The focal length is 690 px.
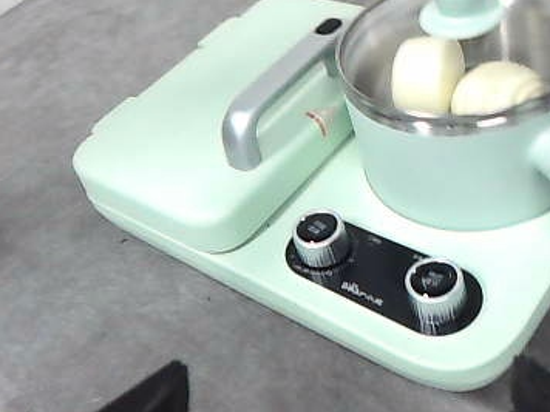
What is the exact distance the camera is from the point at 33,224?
0.632 metres

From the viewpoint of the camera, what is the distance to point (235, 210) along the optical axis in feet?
1.486

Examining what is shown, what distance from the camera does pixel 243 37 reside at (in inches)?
23.22

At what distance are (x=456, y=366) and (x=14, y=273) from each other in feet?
1.262

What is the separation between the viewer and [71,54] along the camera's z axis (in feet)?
2.744

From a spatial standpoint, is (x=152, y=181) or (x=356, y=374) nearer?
(x=356, y=374)

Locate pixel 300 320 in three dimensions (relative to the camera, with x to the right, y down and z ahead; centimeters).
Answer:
(1.6, 7.2, 43.7)

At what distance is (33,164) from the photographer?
0.699 meters

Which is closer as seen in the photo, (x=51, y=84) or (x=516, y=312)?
(x=516, y=312)

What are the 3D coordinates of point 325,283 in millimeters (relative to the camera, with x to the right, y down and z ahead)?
(31, 47, 423)

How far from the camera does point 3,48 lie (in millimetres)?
892

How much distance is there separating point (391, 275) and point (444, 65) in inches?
5.48

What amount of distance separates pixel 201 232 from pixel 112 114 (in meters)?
0.164

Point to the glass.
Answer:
[428, 73]

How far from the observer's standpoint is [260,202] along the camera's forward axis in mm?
464

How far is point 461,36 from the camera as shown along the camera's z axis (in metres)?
0.392

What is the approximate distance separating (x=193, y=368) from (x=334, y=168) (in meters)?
0.168

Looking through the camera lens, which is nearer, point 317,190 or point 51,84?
point 317,190
